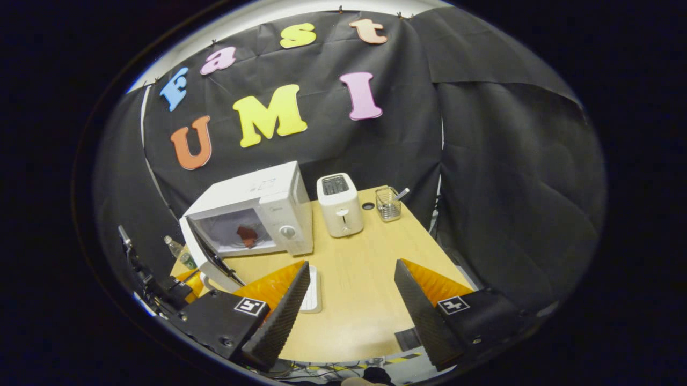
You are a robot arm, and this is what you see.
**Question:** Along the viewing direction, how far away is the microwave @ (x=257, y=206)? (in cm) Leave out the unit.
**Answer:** 42.7

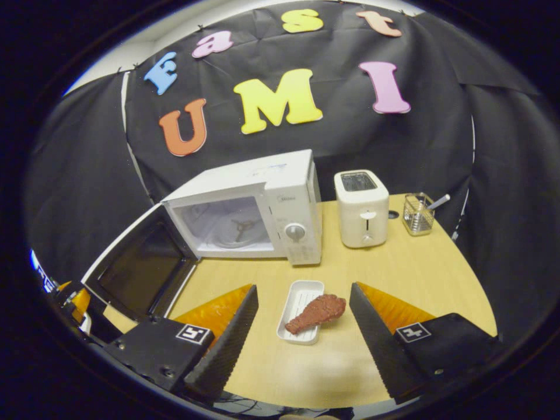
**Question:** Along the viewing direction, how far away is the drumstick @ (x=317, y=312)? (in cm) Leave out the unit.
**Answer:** 26.5

